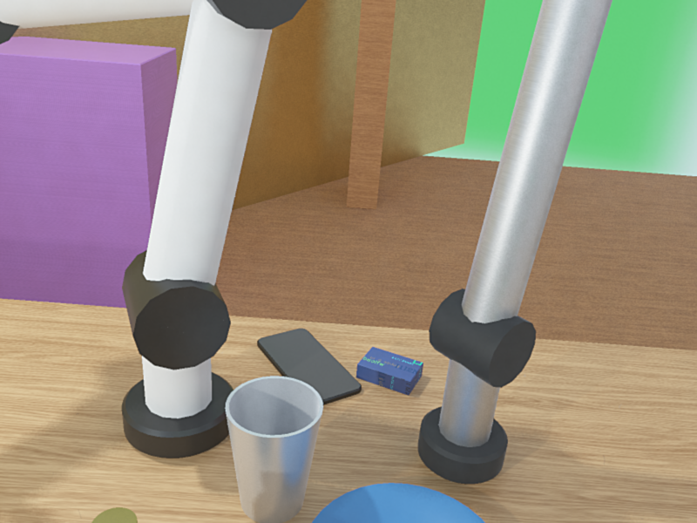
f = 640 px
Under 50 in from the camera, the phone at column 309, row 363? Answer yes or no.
Yes
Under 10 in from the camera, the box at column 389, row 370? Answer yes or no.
No
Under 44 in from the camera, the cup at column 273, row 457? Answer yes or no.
Yes
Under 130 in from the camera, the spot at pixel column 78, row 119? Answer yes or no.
Yes
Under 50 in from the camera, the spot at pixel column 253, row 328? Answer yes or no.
Yes
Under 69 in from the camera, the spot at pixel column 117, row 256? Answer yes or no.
No
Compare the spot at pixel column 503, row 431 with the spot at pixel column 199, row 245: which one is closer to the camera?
The spot at pixel column 199, row 245
